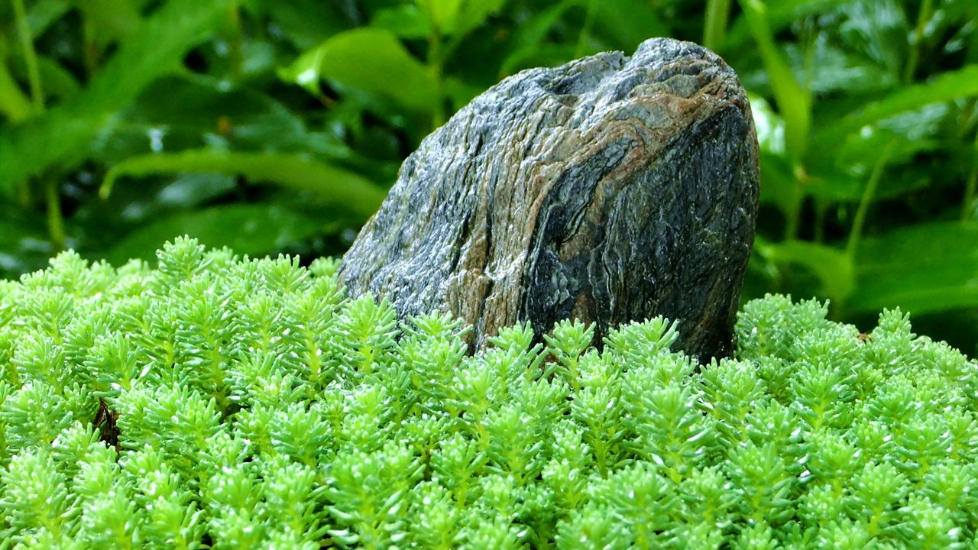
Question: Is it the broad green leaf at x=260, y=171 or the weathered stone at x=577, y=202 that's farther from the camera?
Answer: Comparing how far the broad green leaf at x=260, y=171 and the weathered stone at x=577, y=202 are from the camera, the farther is the broad green leaf.

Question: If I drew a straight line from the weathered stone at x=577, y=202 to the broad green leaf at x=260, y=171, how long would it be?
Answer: distance from the weathered stone at x=577, y=202 to the broad green leaf at x=260, y=171 is roughly 27.9 cm

